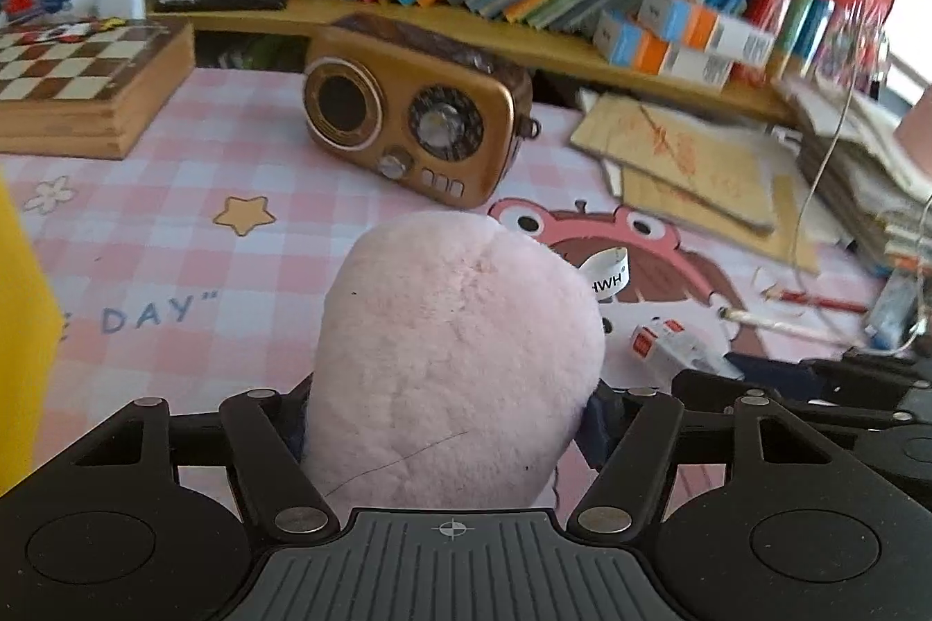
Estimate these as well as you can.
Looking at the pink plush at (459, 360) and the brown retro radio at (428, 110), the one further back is the brown retro radio.
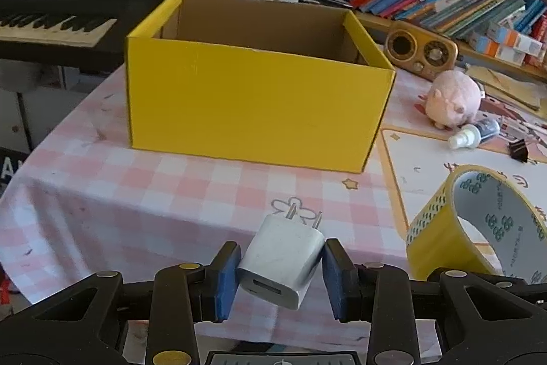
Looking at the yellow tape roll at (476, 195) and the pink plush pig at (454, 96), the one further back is the pink plush pig.
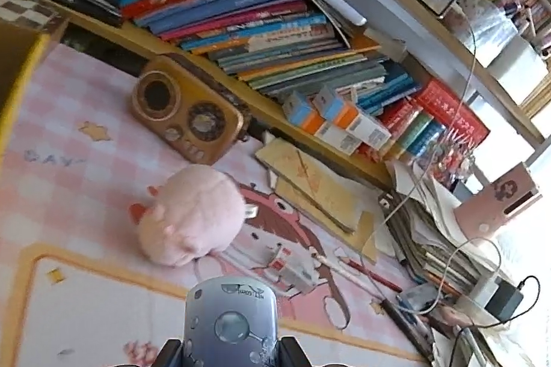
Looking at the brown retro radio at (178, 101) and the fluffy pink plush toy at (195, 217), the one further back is the brown retro radio.
